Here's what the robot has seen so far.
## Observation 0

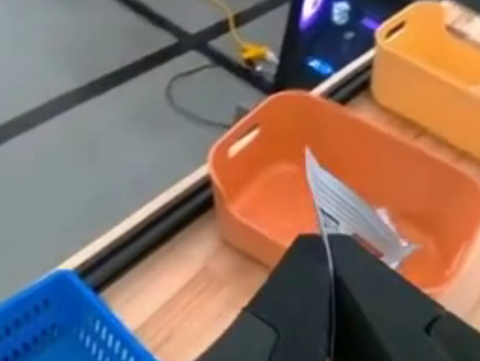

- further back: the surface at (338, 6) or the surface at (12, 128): the surface at (12, 128)
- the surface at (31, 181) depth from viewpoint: 1.63 meters
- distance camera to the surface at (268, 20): 2.36 meters
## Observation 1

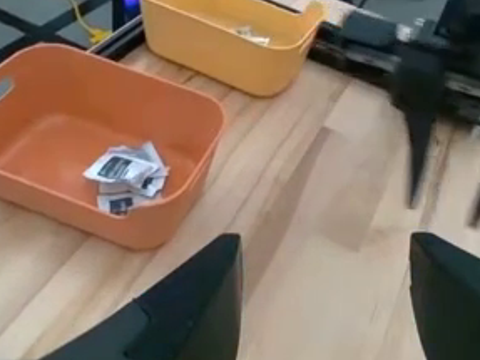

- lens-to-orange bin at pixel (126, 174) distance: 0.49 meters
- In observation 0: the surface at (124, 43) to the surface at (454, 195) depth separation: 1.62 meters
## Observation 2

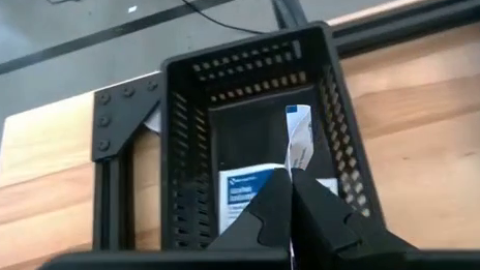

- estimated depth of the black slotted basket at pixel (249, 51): 0.22 meters
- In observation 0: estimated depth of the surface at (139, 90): 1.96 meters
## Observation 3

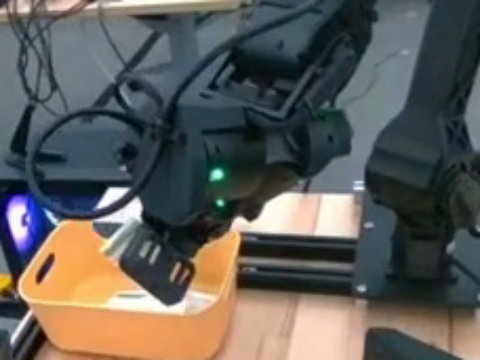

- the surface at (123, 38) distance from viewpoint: 3.42 meters
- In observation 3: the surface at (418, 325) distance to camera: 0.66 meters
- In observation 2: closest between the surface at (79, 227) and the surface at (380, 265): the surface at (380, 265)
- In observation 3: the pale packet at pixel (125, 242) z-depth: 0.51 meters
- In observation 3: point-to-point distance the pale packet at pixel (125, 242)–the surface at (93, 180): 0.81 meters
